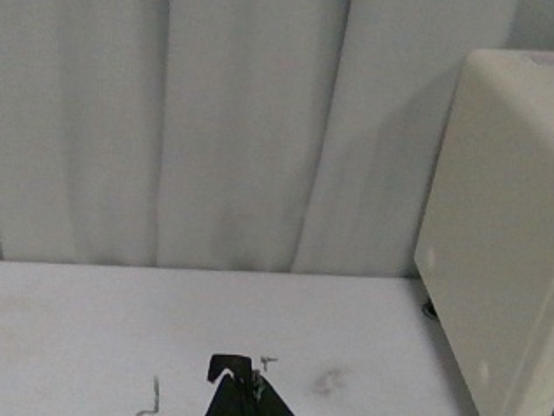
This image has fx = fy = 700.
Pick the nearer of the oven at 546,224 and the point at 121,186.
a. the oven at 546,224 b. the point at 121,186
a. the oven at 546,224
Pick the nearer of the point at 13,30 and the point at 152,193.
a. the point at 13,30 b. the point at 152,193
a. the point at 13,30
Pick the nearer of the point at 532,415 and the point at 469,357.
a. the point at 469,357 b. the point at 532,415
b. the point at 532,415
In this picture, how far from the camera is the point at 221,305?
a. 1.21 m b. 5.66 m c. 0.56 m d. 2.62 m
c. 0.56 m
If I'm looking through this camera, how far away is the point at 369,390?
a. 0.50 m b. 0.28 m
a. 0.50 m
